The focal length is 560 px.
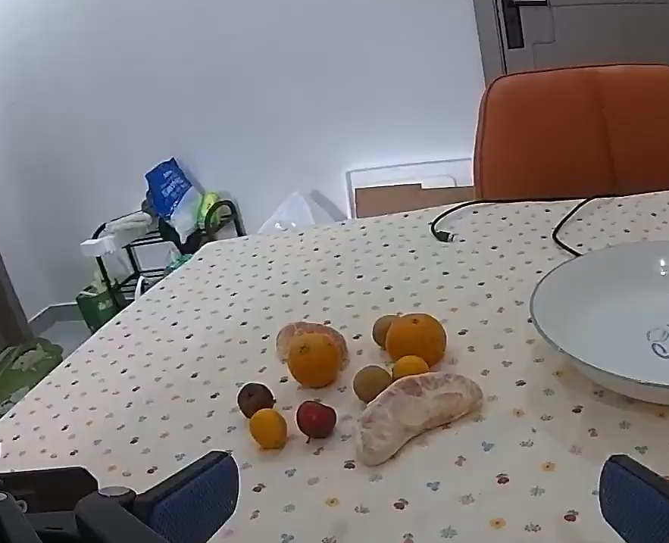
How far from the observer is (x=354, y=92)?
191.3 centimetres

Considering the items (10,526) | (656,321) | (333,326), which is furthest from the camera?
(333,326)

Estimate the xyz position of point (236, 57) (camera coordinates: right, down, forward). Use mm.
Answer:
(-378, -792, 1985)

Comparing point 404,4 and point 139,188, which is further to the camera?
point 139,188

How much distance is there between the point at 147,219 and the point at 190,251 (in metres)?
0.23

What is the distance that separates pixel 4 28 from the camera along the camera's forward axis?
2.23 metres

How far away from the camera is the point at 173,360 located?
0.51 meters

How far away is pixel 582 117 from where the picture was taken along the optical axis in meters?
0.78

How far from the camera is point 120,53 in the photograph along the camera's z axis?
6.927ft

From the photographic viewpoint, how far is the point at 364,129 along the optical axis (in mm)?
1959

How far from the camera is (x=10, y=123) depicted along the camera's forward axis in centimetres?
243.9

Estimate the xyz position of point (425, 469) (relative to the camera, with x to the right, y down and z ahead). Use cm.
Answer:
(5.0, 11.2, 30.3)

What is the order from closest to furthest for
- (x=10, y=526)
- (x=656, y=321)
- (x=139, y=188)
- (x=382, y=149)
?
(x=10, y=526) → (x=656, y=321) → (x=382, y=149) → (x=139, y=188)

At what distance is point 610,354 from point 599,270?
0.09 metres

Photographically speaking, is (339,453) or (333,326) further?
(333,326)

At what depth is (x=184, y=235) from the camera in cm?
207.2

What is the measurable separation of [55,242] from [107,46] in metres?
1.04

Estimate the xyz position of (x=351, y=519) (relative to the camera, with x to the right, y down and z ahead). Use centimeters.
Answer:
(0.7, 13.0, 27.7)

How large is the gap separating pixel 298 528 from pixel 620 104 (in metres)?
0.79

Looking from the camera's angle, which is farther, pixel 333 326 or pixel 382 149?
pixel 382 149

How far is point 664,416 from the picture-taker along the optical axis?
286 mm

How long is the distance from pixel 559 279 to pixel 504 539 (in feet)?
0.73

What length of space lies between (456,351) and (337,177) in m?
1.70
